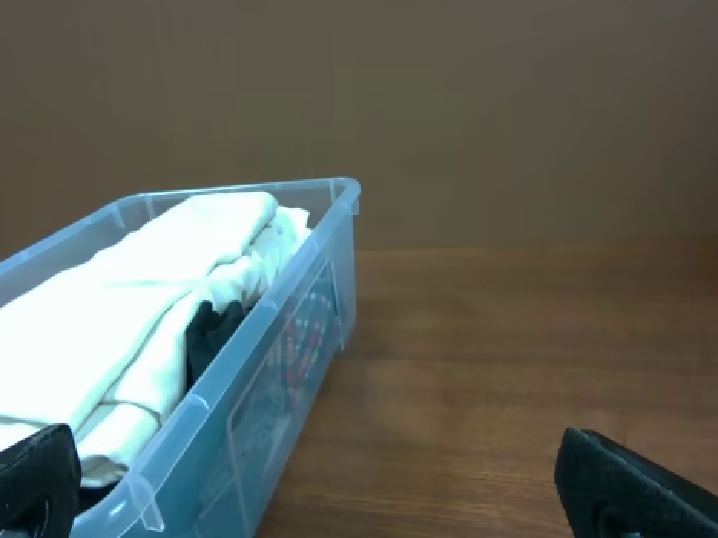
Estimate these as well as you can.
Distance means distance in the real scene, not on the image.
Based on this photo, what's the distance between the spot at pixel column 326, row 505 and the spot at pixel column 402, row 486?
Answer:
They're about 4.9 cm apart.
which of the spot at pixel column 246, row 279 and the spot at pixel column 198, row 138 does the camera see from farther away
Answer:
It's the spot at pixel column 198, row 138.
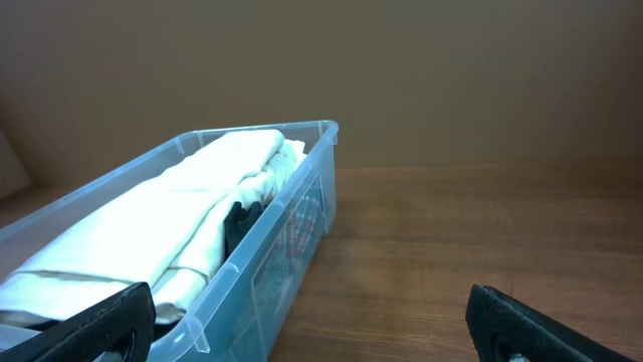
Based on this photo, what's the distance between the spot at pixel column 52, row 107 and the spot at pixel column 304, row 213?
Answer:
They're about 75.0 cm apart.
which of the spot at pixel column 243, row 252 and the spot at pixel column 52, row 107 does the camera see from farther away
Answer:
It's the spot at pixel column 52, row 107.
